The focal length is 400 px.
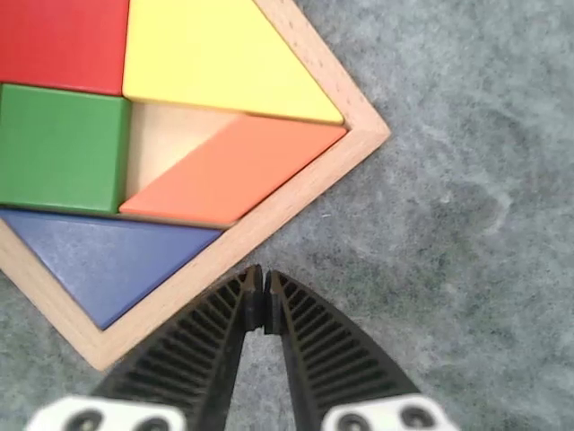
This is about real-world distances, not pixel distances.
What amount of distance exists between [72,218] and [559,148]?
0.545 ft

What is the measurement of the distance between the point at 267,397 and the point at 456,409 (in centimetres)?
6.9

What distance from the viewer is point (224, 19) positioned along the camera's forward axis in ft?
0.409

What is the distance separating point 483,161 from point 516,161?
12 mm

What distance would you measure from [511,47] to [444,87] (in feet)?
0.093

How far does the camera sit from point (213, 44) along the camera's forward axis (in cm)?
12.5

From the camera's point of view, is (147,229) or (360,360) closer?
(360,360)

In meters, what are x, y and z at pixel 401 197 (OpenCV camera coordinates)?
(0.037, -0.007, 0.142)

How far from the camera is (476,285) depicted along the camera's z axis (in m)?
0.145

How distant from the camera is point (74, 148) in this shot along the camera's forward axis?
0.401 ft

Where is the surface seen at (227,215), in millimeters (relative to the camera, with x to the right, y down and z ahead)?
(-22, 0, 129)

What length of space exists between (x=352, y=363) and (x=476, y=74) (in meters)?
0.109

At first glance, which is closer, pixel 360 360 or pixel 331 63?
pixel 360 360

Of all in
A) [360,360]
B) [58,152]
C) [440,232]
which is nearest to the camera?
[360,360]

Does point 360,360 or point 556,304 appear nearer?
point 360,360

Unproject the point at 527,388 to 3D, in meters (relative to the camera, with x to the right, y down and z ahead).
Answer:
(0.086, 0.064, 0.149)

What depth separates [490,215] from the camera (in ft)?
0.473

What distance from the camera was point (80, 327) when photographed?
0.127 meters

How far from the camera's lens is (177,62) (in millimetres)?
124

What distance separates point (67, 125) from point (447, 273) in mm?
133

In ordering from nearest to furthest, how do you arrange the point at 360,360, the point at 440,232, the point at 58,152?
the point at 360,360 < the point at 58,152 < the point at 440,232

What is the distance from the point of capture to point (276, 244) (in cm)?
14.1

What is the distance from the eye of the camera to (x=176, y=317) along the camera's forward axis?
0.100m
